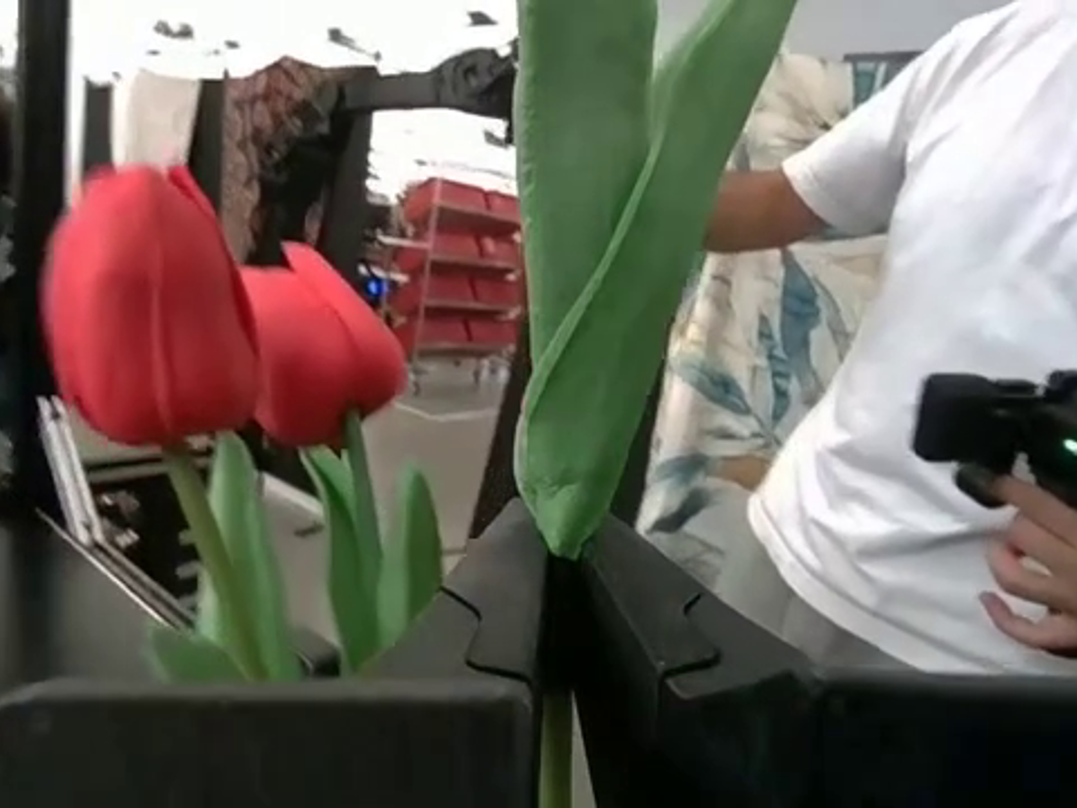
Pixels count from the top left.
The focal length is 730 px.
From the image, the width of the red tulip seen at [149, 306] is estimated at 32 millimeters.
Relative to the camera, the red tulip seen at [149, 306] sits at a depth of 111 millimeters.
